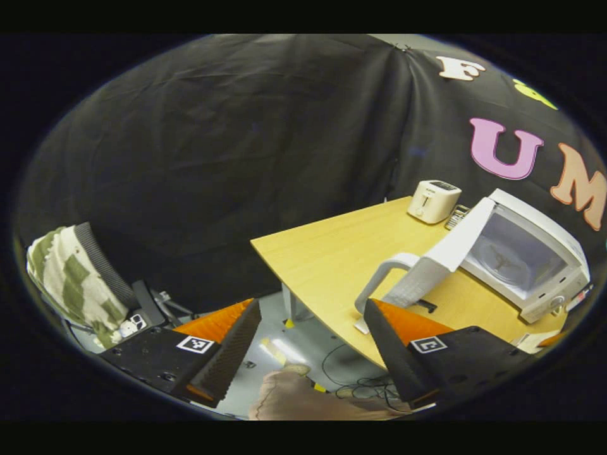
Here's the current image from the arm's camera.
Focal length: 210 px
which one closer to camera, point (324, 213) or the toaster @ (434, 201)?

The toaster @ (434, 201)

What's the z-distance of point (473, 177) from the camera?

554 mm

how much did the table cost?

Can't tell from the photo

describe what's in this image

A fisheye gripper view of a wooden table with a white toaster and an open microwave-like appliance on it, in front of black curtains with colorful letters.

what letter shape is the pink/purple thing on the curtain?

A letter U

